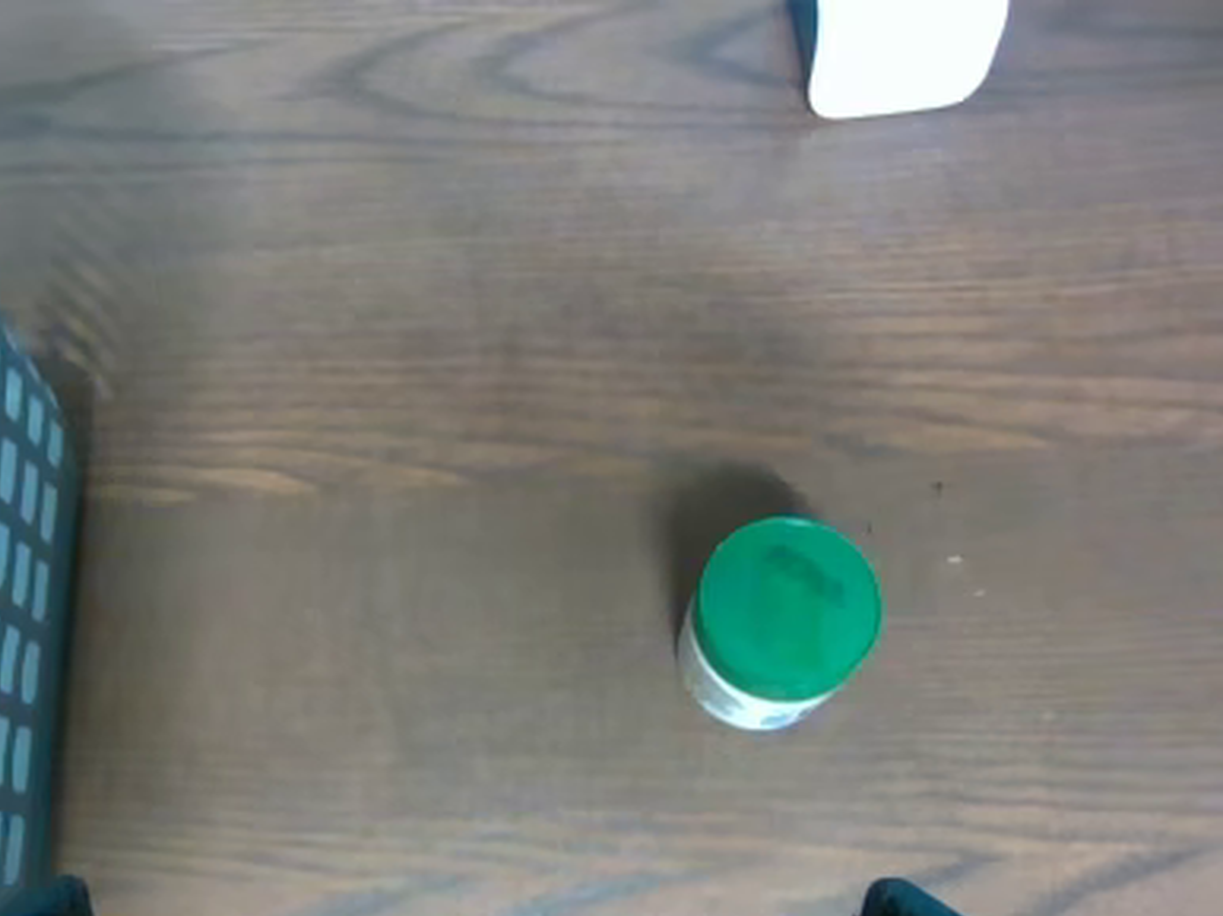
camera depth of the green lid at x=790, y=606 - 37.2 centimeters.
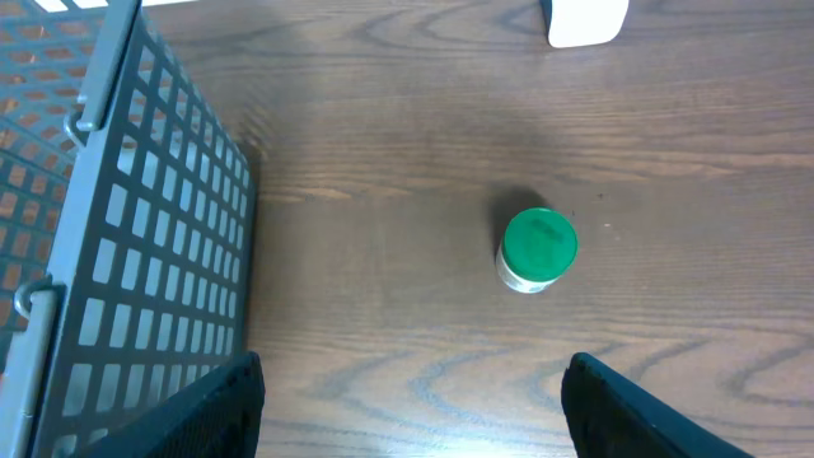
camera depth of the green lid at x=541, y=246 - 37.2 centimeters.
